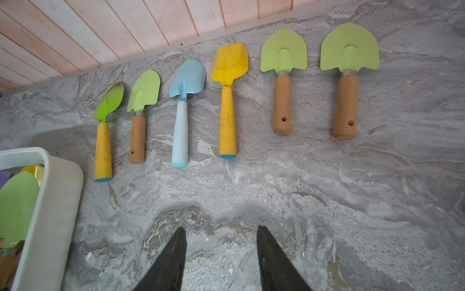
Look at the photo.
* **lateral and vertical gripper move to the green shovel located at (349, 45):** right: 18.5 cm, up: 10.1 cm
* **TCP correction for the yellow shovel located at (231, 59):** right: 1.2 cm, up: 8.5 cm
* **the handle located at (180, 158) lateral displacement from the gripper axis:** left: 6.8 cm
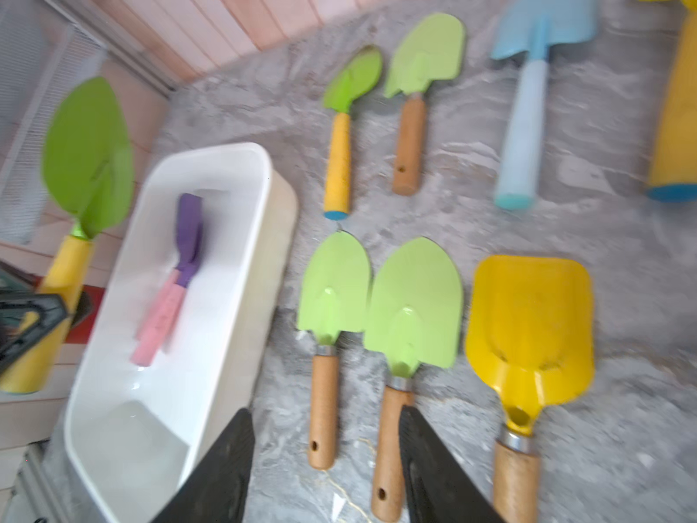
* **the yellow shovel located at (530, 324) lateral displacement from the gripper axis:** right: 12.4 cm
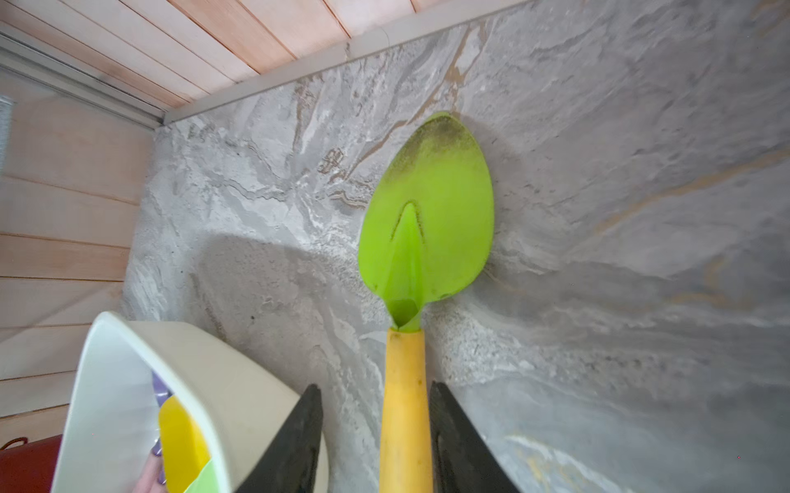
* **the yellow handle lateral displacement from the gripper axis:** right: 0.9 cm
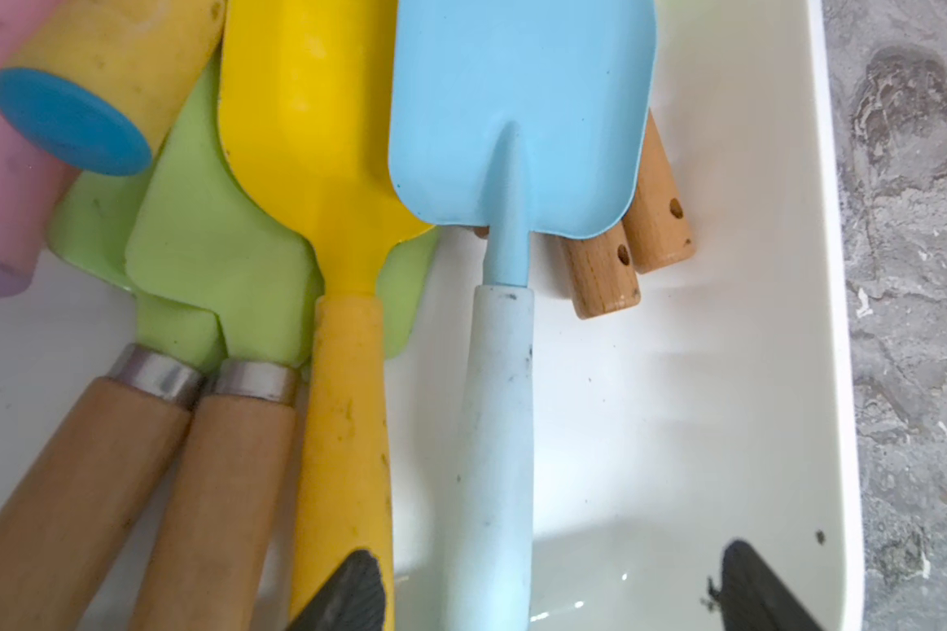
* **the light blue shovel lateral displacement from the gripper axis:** left: 0.7 cm
